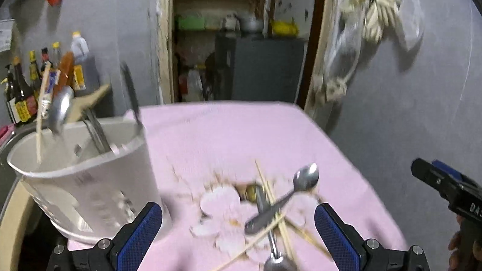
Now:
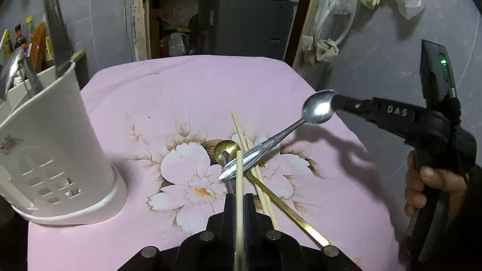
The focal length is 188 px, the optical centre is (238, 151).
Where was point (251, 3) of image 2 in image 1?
[265, 44]
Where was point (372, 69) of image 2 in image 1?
[378, 104]
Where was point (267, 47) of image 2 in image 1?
[281, 87]
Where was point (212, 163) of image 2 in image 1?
[241, 201]
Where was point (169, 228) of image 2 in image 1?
[209, 249]
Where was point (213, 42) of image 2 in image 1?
[230, 82]
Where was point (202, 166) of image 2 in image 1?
[234, 204]
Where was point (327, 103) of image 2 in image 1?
moved
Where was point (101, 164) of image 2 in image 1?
[156, 200]
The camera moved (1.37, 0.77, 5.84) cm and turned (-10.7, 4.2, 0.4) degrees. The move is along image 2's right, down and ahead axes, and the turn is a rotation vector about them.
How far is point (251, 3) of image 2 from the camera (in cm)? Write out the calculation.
In image 1: (265, 44)
Lens distortion: too large to triangulate
Estimated depth ≈ 80.7 cm
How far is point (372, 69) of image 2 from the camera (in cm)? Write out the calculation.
In image 1: (378, 104)
Lens distortion: too large to triangulate
Estimated depth ≈ 54.8 cm
